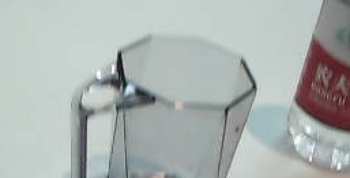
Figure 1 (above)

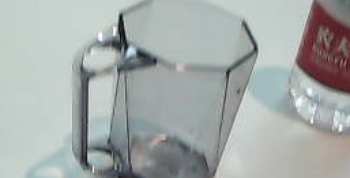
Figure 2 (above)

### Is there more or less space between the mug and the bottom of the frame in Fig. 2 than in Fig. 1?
more

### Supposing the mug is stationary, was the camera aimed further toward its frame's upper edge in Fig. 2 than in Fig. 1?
no

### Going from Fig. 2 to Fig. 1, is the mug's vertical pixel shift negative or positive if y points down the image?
positive

